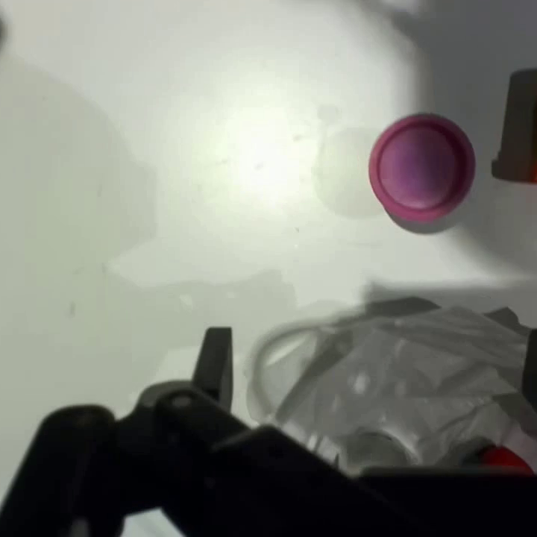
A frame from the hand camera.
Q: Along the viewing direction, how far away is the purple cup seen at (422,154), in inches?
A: 10.6
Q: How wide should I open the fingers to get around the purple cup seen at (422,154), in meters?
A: 0.050
